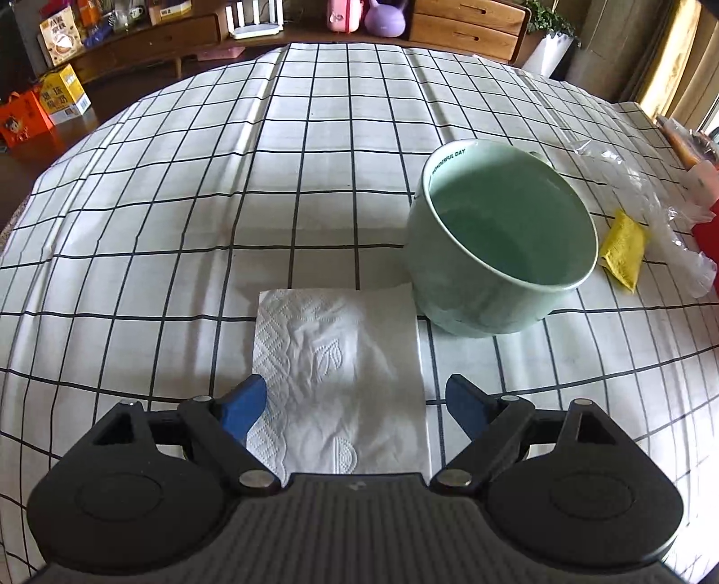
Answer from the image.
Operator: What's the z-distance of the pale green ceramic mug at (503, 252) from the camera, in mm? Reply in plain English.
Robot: The pale green ceramic mug at (503, 252) lies at roughly 184 millimetres from the camera.
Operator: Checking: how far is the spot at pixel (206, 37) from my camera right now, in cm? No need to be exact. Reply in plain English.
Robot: The range from the camera to the spot at pixel (206, 37) is 108 centimetres.
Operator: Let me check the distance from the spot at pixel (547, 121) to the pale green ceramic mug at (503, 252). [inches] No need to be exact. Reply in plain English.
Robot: The Euclidean distance from the spot at pixel (547, 121) to the pale green ceramic mug at (503, 252) measures 10 inches.
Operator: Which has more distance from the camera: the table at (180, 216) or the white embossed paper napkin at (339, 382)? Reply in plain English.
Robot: For the white embossed paper napkin at (339, 382) versus the table at (180, 216), the deeper object is the table.
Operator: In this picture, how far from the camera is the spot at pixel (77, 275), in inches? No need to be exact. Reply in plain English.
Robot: Seen from the camera, the spot at pixel (77, 275) lies at a depth of 7 inches.
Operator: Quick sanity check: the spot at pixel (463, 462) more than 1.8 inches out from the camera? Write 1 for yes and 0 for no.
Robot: 1
